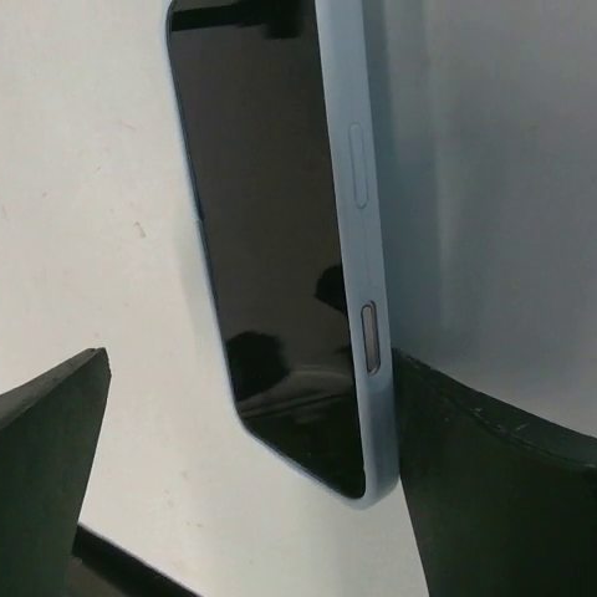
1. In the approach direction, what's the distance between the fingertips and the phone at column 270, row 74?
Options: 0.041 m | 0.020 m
0.041 m
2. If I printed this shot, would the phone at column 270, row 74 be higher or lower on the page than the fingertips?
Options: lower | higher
higher
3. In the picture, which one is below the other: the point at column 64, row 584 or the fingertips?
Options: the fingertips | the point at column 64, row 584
the point at column 64, row 584
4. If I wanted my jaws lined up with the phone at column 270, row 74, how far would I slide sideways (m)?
0.007 m to the right
